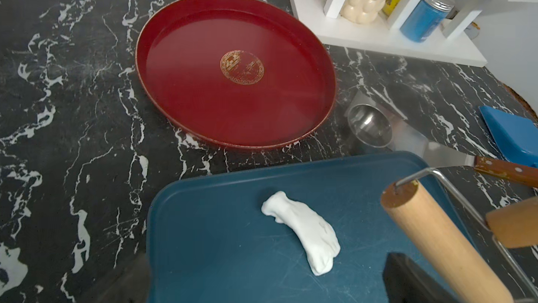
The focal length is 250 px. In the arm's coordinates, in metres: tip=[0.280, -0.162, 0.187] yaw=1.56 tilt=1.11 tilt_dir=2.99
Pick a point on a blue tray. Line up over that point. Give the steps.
Blue tray: at (237, 294)
Spot straight below the gripper: (218, 296)
Gap right in the picture ≈ 0.017 m
Gap up in the picture ≈ 0.001 m
Picture right, in the arm's axes = (cos(yaw), sin(yaw)) = (cos(1.56), sin(1.56)) = (0.011, 1.000)
Picture up, in the arm's axes = (-sin(yaw), cos(yaw)) = (-1.000, 0.011)
Move = gap right × picture right + gap up × picture up = 0.017 × (0.011, 1.000) + 0.001 × (-1.000, 0.011) = (-0.001, 0.017) m
Target = tip + move = (0.280, -0.162) + (-0.001, 0.017) = (0.279, -0.145) m
Distance to move = √((-0.001)² + 0.017²) = 0.017 m
Lined up to begin with (within 0.02 m)? 0.017 < 0.02, so yes
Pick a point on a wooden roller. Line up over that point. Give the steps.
Wooden roller: at (409, 204)
Spot straight below the gripper: (218, 296)
Gap right in the picture ≈ 0.089 m
Gap up in the picture ≈ 0.035 m
Picture right, in the arm's axes = (cos(yaw), sin(yaw)) = (cos(1.56), sin(1.56)) = (0.011, 1.000)
Picture up, in the arm's axes = (-sin(yaw), cos(yaw)) = (-1.000, 0.011)
Move = gap right × picture right + gap up × picture up = 0.089 × (0.011, 1.000) + 0.035 × (-1.000, 0.011) = (-0.034, 0.089) m
Target = tip + move = (0.280, -0.162) + (-0.034, 0.089) = (0.246, -0.073) m
Distance to move = √((-0.034)² + 0.089²) = 0.095 m
Lined up to begin with (within 0.02 m)? 0.095 ≥ 0.02, so no
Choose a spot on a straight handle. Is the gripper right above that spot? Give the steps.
Straight handle: at (536, 177)
Spot straight below the gripper: (218, 296)
Gap right in the picture ≈ 0.373 m
Gap up in the picture ≈ 0.116 m
Picture right, in the arm's axes = (cos(yaw), sin(yaw)) = (cos(1.56), sin(1.56)) = (0.011, 1.000)
Picture up, in the arm's axes = (-sin(yaw), cos(yaw)) = (-1.000, 0.011)
Move = gap right × picture right + gap up × picture up = 0.373 × (0.011, 1.000) + 0.116 × (-1.000, 0.011) = (-0.112, 0.374) m
Target = tip + move = (0.280, -0.162) + (-0.112, 0.374) = (0.168, 0.212) m
Distance to move = √((-0.112)² + 0.374²) = 0.390 m
Lined up (within 0.02 m)? 0.390 ≥ 0.02, so no
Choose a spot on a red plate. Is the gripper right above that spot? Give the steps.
Red plate: at (235, 68)
Spot straight below the gripper: (218, 296)
Gap right in the picture ≈ -0.006 m (as if seen from straight overhead; perspective puts the point's pixel right of the landing spot)
Gap up in the picture ≈ 0.285 m
Picture right, in the arm's axes = (cos(yaw), sin(yaw)) = (cos(1.56), sin(1.56)) = (0.011, 1.000)
Picture up, in the arm's axes = (-sin(yaw), cos(yaw)) = (-1.000, 0.011)
Move = gap right × picture right + gap up × picture up = -0.006 × (0.011, 1.000) + 0.285 × (-1.000, 0.011) = (-0.285, -0.003) m
Target = tip + move = (0.280, -0.162) + (-0.285, -0.003) = (-0.005, -0.165) m
Distance to move = √((-0.285)² + (-0.003)²) = 0.285 m
Lined up (within 0.02 m)? 0.285 ≥ 0.02, so no
